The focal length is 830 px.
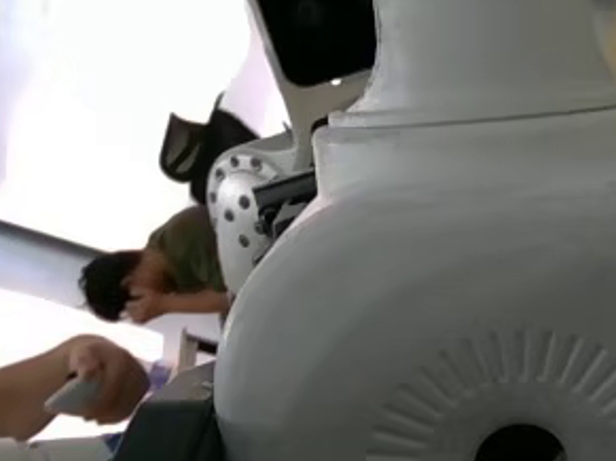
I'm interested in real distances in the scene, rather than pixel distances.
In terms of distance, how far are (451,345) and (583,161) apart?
0.02m

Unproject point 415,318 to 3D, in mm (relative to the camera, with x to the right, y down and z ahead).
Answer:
(9, 8, 71)

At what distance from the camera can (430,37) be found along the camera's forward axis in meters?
0.08

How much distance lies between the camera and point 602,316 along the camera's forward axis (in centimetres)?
6.9

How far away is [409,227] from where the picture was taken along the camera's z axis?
0.07m

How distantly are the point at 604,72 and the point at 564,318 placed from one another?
25 mm

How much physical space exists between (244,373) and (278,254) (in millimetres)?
11

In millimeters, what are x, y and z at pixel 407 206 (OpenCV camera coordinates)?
(9, -2, 73)

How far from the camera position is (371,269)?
7.2 cm

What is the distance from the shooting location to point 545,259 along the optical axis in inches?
2.73

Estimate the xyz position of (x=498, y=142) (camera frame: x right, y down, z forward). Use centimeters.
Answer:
(1.7, -0.8, 7.4)

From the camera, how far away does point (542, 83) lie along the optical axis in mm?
76

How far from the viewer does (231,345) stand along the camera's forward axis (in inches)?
3.03

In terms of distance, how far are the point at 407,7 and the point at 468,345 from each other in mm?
33

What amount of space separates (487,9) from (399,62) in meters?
0.01

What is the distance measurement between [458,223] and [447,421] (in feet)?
0.06

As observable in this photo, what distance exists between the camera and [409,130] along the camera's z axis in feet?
0.25

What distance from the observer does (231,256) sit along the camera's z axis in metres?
0.32
